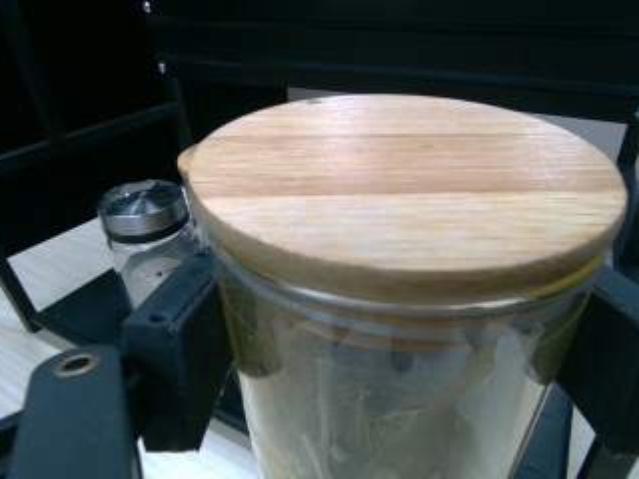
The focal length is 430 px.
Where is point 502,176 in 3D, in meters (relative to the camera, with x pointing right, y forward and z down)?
(0.029, 0.066, -0.010)

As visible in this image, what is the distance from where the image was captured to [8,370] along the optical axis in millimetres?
325

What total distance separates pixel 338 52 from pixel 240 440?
10.65 inches

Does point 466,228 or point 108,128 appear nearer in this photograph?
point 466,228

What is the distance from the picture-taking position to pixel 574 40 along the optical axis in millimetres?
238

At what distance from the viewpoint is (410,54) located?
0.953 feet

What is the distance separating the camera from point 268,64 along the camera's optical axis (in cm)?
35.1

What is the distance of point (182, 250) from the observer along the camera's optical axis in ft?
0.989

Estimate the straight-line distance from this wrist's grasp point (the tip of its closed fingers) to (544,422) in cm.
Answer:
20.9

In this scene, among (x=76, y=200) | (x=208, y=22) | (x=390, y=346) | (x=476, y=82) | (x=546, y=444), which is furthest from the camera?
(x=76, y=200)

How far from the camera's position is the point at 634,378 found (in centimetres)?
6.7

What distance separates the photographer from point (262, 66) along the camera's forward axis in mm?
355

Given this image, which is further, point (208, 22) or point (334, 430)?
point (208, 22)

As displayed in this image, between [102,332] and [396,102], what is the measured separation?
32.3 cm

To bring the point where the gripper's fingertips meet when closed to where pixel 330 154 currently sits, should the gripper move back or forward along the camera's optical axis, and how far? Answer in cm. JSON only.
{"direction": "back", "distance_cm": 3.8}

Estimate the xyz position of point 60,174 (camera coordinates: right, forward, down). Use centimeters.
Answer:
(-47.8, 82.8, -12.0)

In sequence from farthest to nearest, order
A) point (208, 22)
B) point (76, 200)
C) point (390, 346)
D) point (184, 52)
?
point (76, 200)
point (184, 52)
point (208, 22)
point (390, 346)

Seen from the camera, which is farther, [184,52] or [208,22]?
[184,52]

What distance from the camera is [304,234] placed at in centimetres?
5.5

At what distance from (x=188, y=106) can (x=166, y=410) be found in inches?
16.58

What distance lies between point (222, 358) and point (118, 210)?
22.8 cm

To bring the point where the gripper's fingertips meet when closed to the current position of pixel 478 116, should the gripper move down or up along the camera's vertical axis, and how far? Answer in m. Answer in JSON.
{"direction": "up", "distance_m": 0.034}

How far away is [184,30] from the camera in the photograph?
0.376m

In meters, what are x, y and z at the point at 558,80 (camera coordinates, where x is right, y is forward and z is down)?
(0.144, 0.252, -0.096)

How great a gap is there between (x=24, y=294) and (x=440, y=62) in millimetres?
352

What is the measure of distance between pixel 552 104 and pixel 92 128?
345mm

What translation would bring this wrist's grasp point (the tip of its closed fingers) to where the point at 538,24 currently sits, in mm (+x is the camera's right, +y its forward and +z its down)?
(112, 132, -133)
